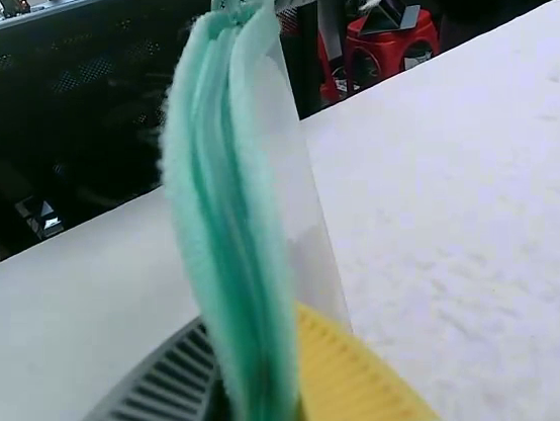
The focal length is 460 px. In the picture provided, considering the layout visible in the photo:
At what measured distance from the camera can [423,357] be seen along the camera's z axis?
266 mm

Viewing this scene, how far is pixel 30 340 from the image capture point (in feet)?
1.216

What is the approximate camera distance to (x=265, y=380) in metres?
0.126

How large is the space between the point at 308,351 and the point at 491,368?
0.535ft

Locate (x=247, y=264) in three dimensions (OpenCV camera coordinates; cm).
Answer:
(-1.0, 1.6, 13.3)

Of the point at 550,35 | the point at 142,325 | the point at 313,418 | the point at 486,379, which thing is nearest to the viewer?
the point at 313,418

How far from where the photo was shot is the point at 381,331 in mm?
287

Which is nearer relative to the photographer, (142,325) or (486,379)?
(486,379)

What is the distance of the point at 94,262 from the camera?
0.428 metres

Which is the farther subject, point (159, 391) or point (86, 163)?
point (86, 163)

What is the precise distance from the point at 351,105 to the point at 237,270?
430mm

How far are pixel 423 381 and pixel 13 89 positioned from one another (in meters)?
0.501

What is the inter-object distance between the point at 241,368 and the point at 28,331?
1.074 feet

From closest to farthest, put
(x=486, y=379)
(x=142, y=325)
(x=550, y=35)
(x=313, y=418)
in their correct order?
(x=313, y=418) < (x=486, y=379) < (x=142, y=325) < (x=550, y=35)

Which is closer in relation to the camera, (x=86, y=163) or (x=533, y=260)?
(x=533, y=260)

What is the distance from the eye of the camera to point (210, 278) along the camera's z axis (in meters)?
0.129

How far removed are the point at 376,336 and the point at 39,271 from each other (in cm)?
33.0

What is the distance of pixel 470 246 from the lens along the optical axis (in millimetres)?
319

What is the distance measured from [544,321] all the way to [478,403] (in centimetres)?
6.5

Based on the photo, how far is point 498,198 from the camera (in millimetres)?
347

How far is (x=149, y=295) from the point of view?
1.226 ft

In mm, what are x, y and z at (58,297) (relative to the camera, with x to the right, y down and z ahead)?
(-195, 76, 404)

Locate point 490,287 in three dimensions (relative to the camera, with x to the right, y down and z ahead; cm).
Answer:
(13.4, 4.9, 28.8)
